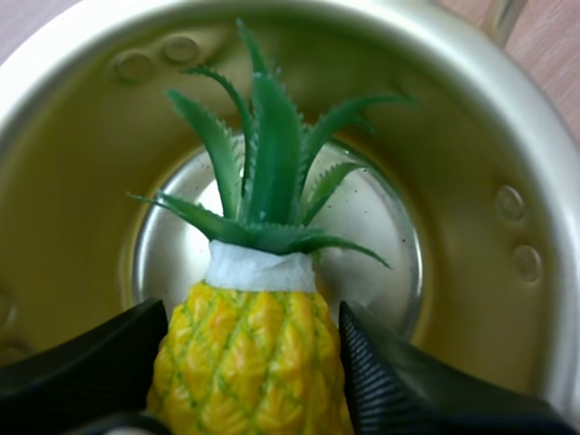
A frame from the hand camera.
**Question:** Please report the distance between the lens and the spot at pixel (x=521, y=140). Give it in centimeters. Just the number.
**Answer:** 7.3

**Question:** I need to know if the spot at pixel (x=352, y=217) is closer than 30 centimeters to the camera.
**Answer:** yes

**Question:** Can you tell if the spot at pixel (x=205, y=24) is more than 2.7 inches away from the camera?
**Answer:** yes

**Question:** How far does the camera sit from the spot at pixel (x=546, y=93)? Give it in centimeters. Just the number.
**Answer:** 14.3

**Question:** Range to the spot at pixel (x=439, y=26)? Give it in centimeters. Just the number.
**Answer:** 7.4

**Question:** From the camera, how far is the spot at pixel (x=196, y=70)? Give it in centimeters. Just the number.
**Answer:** 10.0

